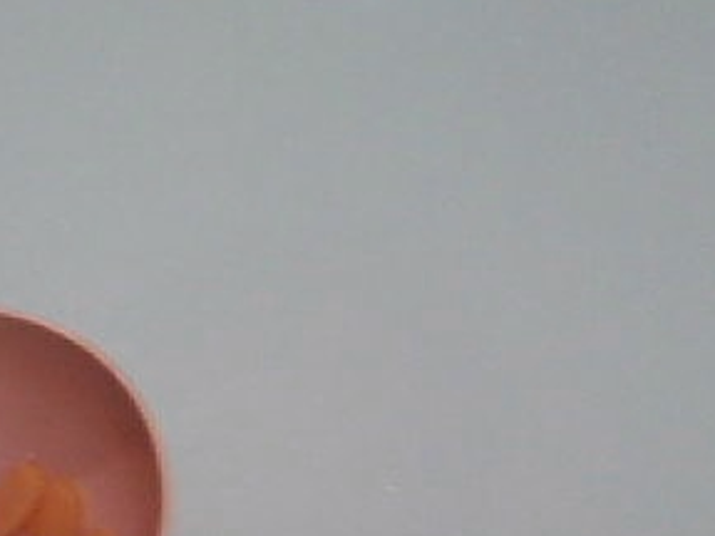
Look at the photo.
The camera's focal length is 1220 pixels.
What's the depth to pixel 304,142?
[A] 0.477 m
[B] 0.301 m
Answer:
A
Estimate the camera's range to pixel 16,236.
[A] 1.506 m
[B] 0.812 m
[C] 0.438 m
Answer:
C
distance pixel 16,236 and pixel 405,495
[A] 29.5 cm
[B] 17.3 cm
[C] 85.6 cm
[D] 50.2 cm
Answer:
B
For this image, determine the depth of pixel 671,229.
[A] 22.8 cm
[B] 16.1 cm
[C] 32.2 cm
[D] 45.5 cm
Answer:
D
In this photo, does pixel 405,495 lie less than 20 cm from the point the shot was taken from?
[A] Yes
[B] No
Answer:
B
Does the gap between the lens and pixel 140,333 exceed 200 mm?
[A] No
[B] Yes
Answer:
B
